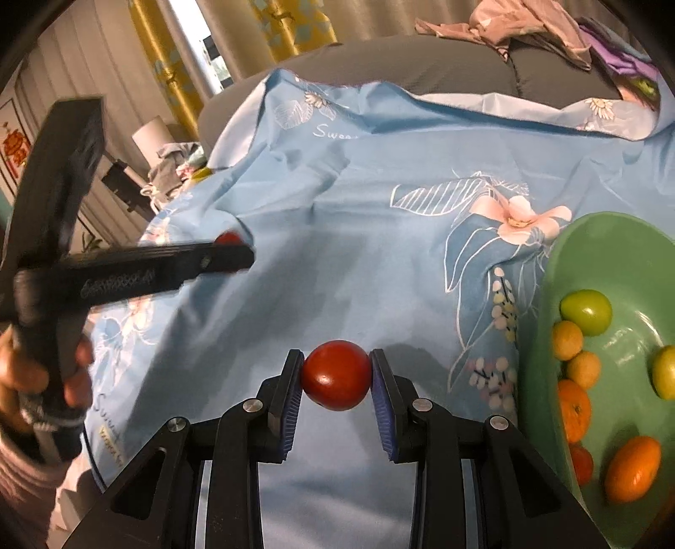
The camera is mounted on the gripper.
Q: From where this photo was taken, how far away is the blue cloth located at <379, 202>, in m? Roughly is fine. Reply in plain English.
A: 0.24 m.
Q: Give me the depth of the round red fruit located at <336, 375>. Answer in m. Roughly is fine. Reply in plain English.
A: Its depth is about 0.10 m.
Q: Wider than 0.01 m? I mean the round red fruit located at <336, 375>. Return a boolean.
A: True
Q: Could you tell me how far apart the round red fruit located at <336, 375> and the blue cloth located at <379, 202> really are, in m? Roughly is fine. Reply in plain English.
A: Around 0.19 m, point to point.
